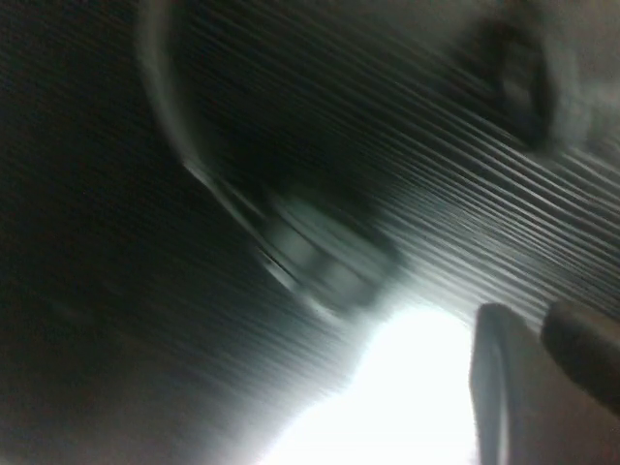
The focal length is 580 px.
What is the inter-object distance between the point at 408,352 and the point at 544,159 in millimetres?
117

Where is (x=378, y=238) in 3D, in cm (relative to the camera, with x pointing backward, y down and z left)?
(-29.2, 0.0, -3.8)

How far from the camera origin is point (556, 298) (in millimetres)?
301

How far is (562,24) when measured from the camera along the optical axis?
0.275m

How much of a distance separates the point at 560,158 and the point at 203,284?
186 millimetres

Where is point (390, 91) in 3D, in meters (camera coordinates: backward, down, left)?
(-0.278, -0.070, -0.042)

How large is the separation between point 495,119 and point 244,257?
13.9 centimetres

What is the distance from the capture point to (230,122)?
0.915 feet

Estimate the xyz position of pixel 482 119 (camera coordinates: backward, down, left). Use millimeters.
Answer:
(-282, -57, -87)

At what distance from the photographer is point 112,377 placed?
30.2 centimetres

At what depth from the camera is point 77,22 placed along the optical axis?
10.60 inches

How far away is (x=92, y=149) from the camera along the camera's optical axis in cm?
28.0

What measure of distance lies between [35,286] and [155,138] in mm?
96

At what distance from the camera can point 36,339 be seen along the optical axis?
29.7 cm

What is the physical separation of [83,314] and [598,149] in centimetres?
26.6

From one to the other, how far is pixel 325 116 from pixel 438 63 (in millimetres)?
58

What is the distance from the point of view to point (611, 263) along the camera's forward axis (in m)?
0.300

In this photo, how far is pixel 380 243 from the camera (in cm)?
29.2
